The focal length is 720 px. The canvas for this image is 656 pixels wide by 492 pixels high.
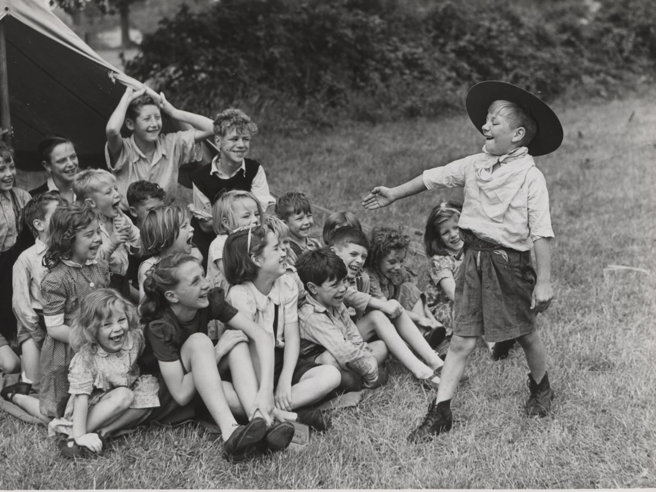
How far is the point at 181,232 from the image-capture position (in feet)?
13.3

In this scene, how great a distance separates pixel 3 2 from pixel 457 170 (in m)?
3.05

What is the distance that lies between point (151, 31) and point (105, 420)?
11.0m

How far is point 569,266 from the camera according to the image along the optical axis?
593 centimetres

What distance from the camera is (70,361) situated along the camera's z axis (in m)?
3.69

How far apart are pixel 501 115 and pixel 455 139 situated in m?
7.12

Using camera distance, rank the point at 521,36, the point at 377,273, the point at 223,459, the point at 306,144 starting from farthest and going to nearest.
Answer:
the point at 521,36 → the point at 306,144 → the point at 377,273 → the point at 223,459

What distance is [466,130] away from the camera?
437 inches

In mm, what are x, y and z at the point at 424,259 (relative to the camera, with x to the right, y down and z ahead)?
(784, 111, 5836)

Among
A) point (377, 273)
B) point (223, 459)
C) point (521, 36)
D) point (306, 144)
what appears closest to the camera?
point (223, 459)

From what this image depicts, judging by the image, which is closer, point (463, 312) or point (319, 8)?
point (463, 312)

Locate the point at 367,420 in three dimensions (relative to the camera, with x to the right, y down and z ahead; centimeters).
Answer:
(21, 92, 380)

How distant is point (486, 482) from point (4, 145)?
3.42m

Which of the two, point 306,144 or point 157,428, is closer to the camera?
point 157,428

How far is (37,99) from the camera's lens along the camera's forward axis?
549 cm

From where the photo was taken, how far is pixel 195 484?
328 centimetres

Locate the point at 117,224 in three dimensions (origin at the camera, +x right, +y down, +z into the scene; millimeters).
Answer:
(-1292, -131, 4430)

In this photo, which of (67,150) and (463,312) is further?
(67,150)

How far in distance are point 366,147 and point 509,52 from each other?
6638 millimetres

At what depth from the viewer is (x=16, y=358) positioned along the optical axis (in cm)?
428

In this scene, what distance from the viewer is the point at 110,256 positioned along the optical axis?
4301 millimetres

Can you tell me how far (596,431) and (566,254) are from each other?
2799 millimetres

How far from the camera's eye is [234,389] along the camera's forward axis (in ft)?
12.1
